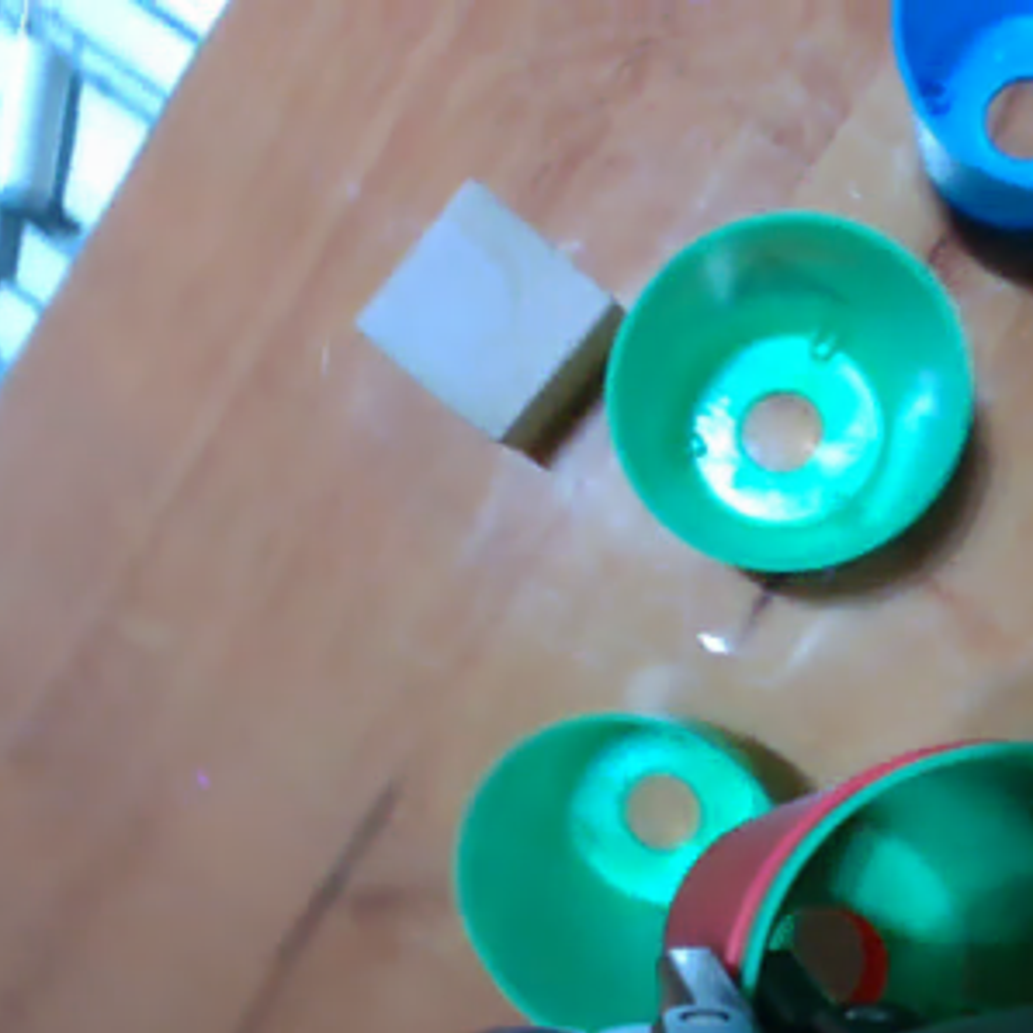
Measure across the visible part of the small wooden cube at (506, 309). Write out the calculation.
Actual span ≈ 4.7 cm
Edge pixels: (433, 394), (558, 250)
Apparent span = √((558 − 433)² + (394 − 250)²) = 191 px
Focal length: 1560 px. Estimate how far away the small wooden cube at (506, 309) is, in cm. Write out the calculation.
Distance = focal length × actual span / apparent span = 1560 × 4.7 / 191 = 38.4 cm
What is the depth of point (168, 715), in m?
0.469
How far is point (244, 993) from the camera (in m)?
0.467
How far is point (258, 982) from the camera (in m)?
0.466
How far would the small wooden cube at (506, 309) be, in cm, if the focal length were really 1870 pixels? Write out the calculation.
Distance = focal length × actual span / apparent span = 1870 × 4.7 / 191 = 46.0 cm
